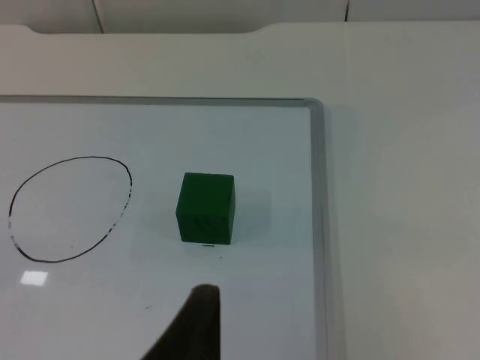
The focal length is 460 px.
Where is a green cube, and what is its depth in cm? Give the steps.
Location: (205, 206)
Endpoints: (203, 242), (207, 174)
Size in the image = √((207 − 203)² + (242 − 174)²) = 68 px
True size ≈ 6.6 cm
Distance from the camera = focal length × true size ÷ size in the image = 460 × 6.6 ÷ 68 = 44.6 cm
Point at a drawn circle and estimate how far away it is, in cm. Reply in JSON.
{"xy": [22, 251], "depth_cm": 45.5}
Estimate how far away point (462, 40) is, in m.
0.655
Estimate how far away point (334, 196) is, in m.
0.481
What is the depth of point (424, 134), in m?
0.535
